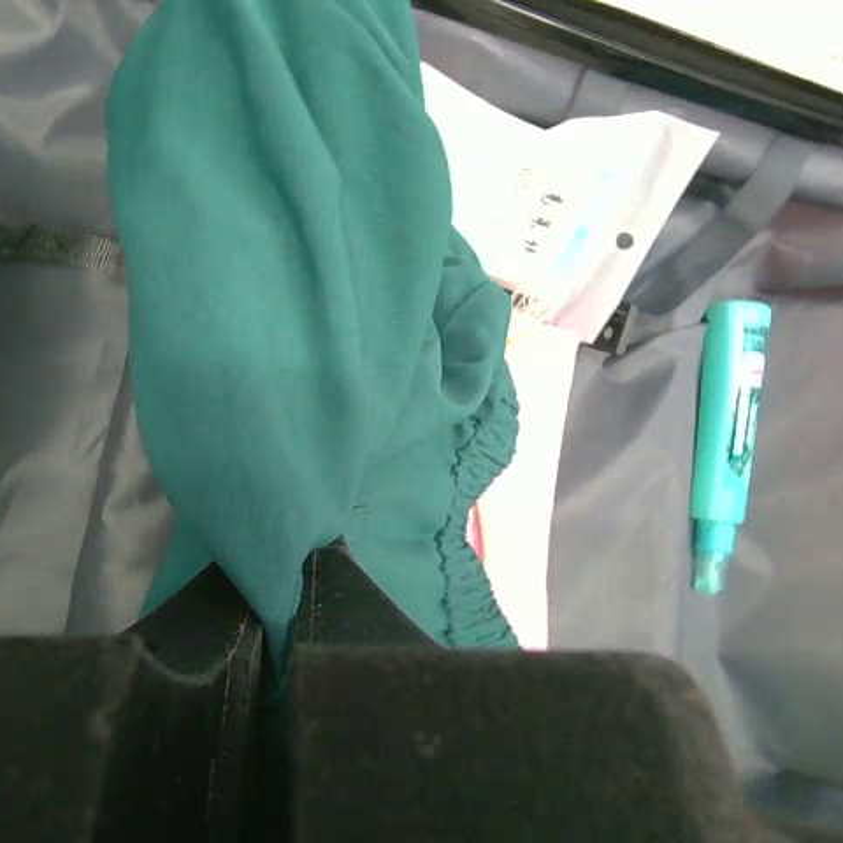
(1) Going by the photo, to move the green garment @ column 287, row 317 to where the teal pen-like tube is, would you go right or left? Format: JSON
Solution: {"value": "right"}
(2) To reach the white packet in this image, which way should the teal pen-like tube go vertically? Format: JSON
Solution: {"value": "up"}
(3) Seen from the camera, does the green garment @ column 287, row 317 have to move closer or farther to get over to the white packet? Format: JSON
Solution: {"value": "farther"}
(4) Is the teal pen-like tube too broad to fit between fingers with a 77 mm opening? Format: JSON
Solution: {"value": false}
(5) Taking the white packet as reference, does the green garment @ column 287, row 317 lie to the right or left of it in the picture? Format: JSON
Solution: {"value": "left"}
(6) Judging by depth from the camera, is the teal pen-like tube farther or closer than the green garment @ column 287, row 317? Format: JSON
Solution: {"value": "farther"}
